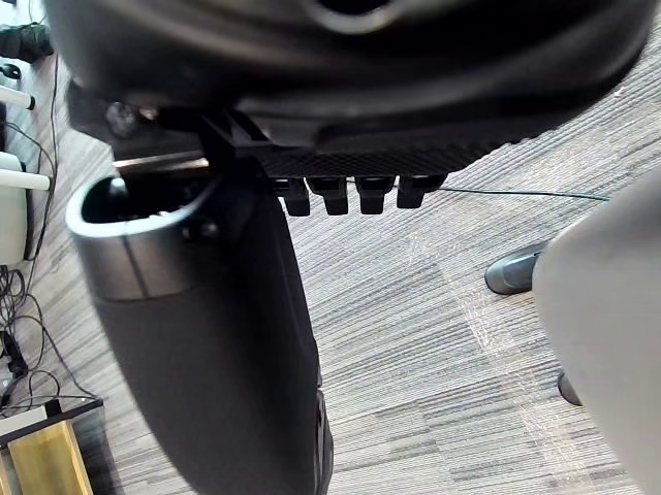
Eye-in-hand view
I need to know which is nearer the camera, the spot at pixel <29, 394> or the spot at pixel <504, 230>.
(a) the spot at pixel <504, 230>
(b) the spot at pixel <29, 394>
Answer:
(a)
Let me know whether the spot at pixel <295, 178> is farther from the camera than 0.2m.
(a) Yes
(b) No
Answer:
(b)
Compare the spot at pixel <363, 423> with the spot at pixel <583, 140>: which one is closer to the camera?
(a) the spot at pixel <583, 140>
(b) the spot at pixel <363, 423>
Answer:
(a)
